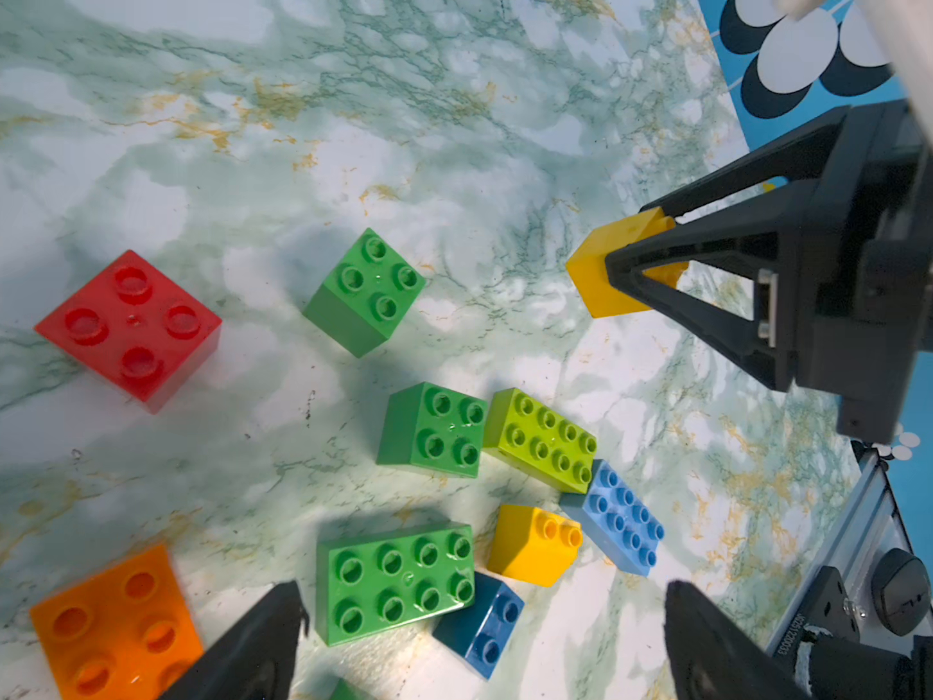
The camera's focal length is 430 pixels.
<question>Compared with the jaws, is the red square at (129, 326) on the left or the right?</question>
<answer>left</answer>
<question>What's the approach distance from the fingertips to the red square at (129, 326)?</question>
<answer>0.056 m</answer>
